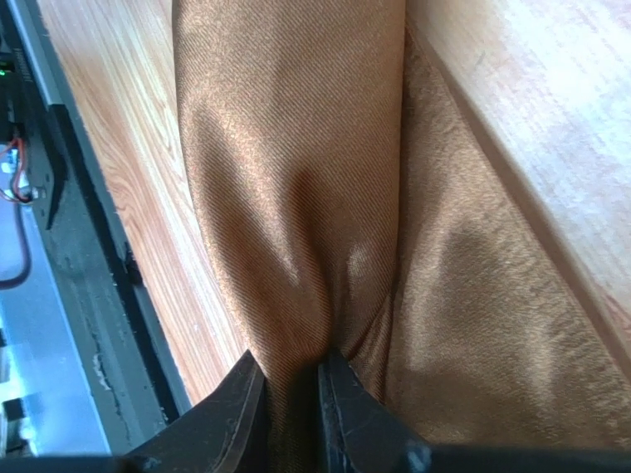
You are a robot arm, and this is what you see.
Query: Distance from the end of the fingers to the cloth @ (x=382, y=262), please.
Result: 4.0 cm
